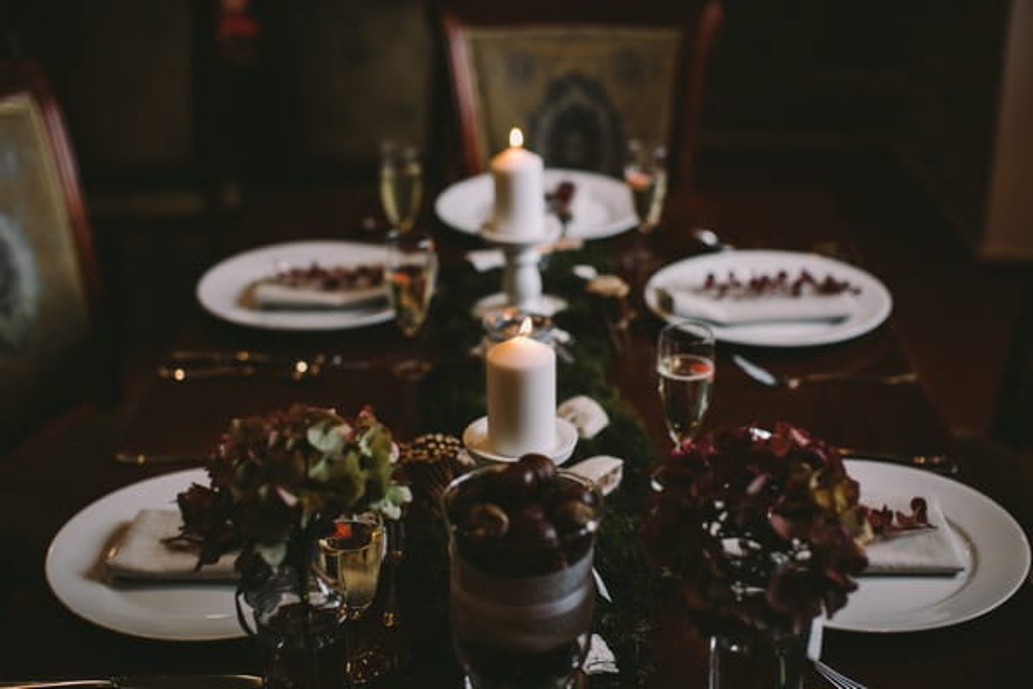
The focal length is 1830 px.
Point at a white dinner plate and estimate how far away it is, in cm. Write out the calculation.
Pixel: (770, 266)
Opposite edges: (649, 279), (890, 309)
Size in the image = √((890 − 649)² + (309 − 279)²) = 243 px
Actual size ≈ 27.8 cm
Distance from the camera = focal length × actual size ÷ size in the image = 1830 × 27.8 ÷ 243 = 209.4 cm
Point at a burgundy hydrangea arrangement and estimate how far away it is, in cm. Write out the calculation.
Pixel: (290, 483)
Opposite edges: (185, 524), (391, 441)
Size in the image = √((391 − 185)² + (524 − 441)²) = 222 px
Actual size ≈ 16.9 cm
Distance from the camera = focal length × actual size ÷ size in the image = 1830 × 16.9 ÷ 222 = 139.3 cm
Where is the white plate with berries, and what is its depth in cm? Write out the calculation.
Pixel: (772, 297)
Opposite edges: (646, 288), (892, 305)
Size in the image = √((892 − 646)² + (305 − 288)²) = 247 px
Actual size ≈ 28.0 cm
Distance from the camera = focal length × actual size ÷ size in the image = 1830 × 28.0 ÷ 247 = 207.4 cm
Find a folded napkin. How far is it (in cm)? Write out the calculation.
Pixel: (754, 307)
Opposite edges: (658, 302), (853, 309)
Size in the image = √((853 − 658)² + (309 − 302)²) = 195 px
Actual size ≈ 21.6 cm
Distance from the camera = focal length × actual size ÷ size in the image = 1830 × 21.6 ÷ 195 = 202.7 cm
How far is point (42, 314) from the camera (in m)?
2.271
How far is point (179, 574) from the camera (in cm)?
158.1
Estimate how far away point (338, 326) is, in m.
2.027
